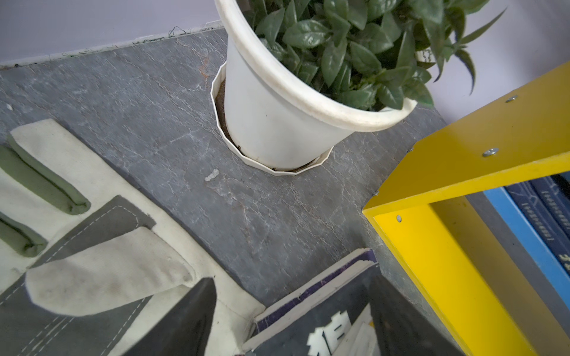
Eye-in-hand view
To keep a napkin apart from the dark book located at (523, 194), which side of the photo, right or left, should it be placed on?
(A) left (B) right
A
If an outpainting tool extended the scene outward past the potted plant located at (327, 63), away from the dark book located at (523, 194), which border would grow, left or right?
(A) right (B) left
B
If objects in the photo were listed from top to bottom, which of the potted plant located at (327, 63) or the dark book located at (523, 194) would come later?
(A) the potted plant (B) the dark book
B
